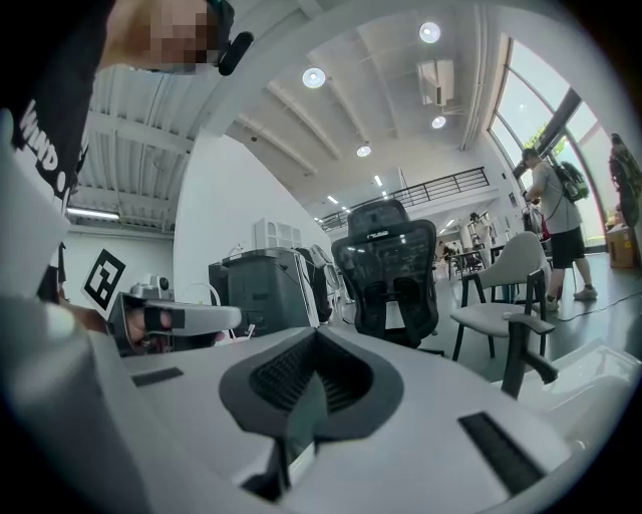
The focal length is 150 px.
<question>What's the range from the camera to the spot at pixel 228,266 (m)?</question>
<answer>The z-distance from the camera to the spot at pixel 228,266 is 1.085 m.</answer>
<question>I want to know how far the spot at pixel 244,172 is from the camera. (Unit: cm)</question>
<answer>Seen from the camera, the spot at pixel 244,172 lies at a depth of 240.7 cm.</answer>
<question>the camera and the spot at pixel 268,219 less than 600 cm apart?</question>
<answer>Yes.</answer>
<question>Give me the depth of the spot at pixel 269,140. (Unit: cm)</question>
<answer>The camera is separated from the spot at pixel 269,140 by 413.3 cm.</answer>
